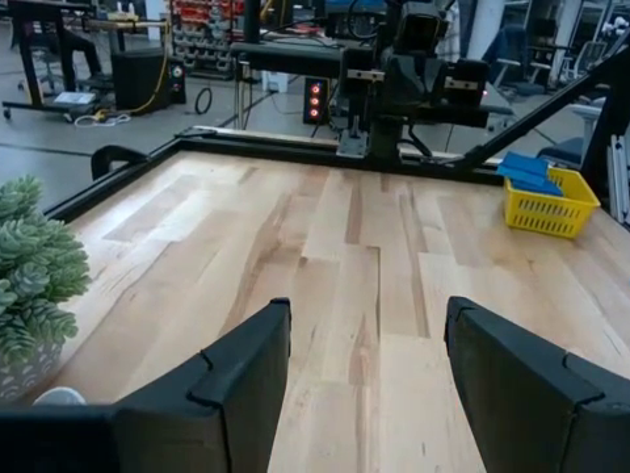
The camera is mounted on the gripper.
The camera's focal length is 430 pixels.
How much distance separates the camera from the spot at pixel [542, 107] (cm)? 67.5 cm
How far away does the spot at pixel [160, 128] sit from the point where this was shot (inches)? 163.9 in
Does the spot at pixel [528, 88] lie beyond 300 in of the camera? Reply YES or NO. NO
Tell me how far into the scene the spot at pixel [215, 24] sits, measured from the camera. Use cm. 561.0 cm
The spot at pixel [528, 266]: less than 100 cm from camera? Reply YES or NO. YES
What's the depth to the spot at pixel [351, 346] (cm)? 34.5 cm
